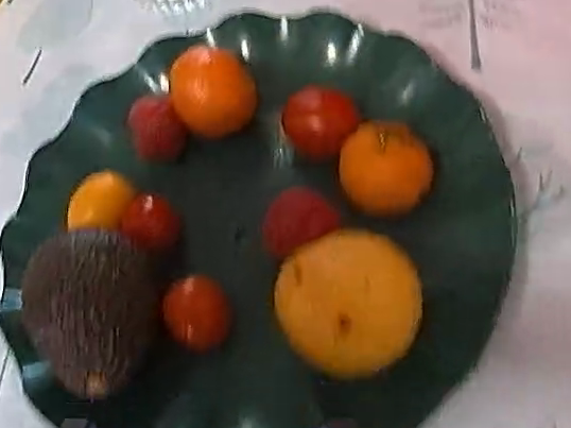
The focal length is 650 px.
> With the gripper fingers opening to 100 millimetres, is the avocado narrow enough to fit between them? (Y/N)
Y
> State which way the avocado must move sideways for it to be horizontally centred in the photo.
Right
